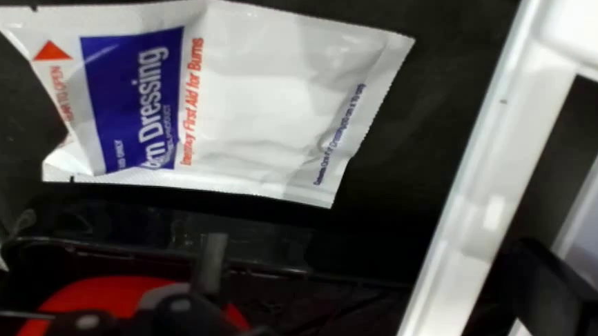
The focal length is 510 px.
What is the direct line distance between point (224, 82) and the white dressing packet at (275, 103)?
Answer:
2.3 cm.
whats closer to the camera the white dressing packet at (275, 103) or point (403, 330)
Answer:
Point (403, 330).
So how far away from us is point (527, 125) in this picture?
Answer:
13.6 cm.
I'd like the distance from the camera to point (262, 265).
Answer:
23.6 cm.
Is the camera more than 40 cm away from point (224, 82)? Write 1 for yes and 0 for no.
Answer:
0
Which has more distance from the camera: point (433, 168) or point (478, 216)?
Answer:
Point (433, 168).
